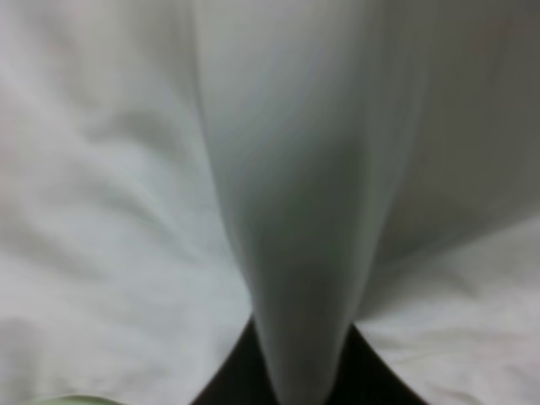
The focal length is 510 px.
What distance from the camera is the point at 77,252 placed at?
0.181 metres

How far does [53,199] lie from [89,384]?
82mm

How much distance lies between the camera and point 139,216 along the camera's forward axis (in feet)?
0.561

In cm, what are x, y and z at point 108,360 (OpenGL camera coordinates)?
(-6.2, -6.2, -20.1)

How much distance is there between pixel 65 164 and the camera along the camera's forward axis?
0.537 ft

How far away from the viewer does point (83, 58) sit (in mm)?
145

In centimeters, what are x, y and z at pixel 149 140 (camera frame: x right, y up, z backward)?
(-3.7, 1.8, -15.9)

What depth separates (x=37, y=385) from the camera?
212 millimetres

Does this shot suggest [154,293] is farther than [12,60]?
Yes

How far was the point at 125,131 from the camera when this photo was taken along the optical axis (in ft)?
0.516

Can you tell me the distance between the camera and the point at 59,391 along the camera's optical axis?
212mm

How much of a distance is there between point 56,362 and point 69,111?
10.6 cm

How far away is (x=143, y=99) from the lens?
0.152 m

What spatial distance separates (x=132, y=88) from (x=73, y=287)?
8.2 cm

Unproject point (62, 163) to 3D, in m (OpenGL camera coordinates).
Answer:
(-0.066, 0.012, -0.164)

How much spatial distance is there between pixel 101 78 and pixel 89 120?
0.048 ft

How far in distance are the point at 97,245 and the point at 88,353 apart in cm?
5.0

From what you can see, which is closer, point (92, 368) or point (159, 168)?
point (159, 168)

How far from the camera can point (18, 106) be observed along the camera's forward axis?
155 millimetres

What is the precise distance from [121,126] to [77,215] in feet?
0.124
